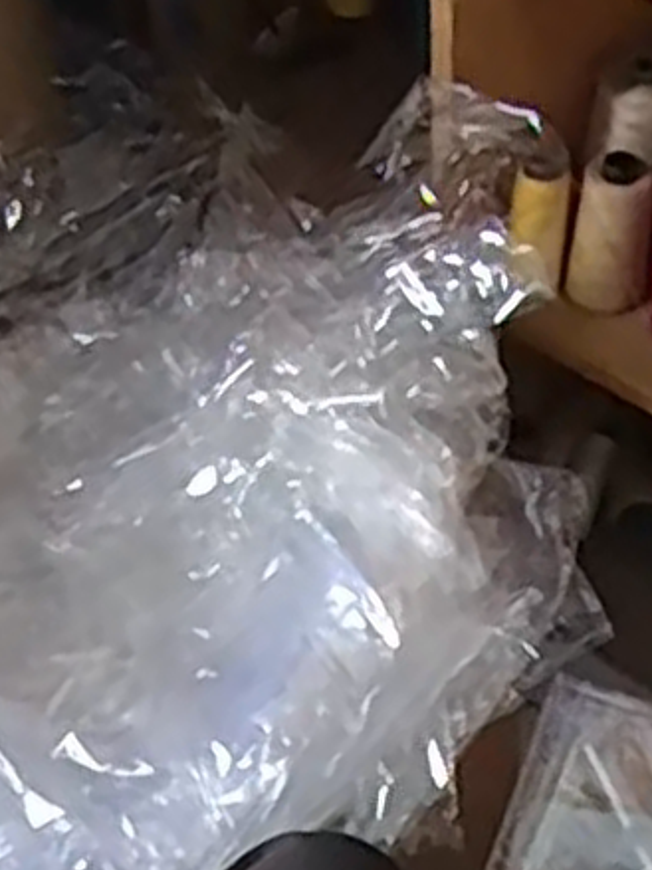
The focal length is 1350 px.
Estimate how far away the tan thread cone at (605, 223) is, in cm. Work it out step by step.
Opposite edges: (621, 151), (602, 315)
Actual span ≈ 11.9 cm
Span in pixels = √((621 − 602)² + (315 − 151)²) = 165 px
Depth = focal length × actual span / span in pixels = 1350 × 11.9 / 165 = 97.4 cm
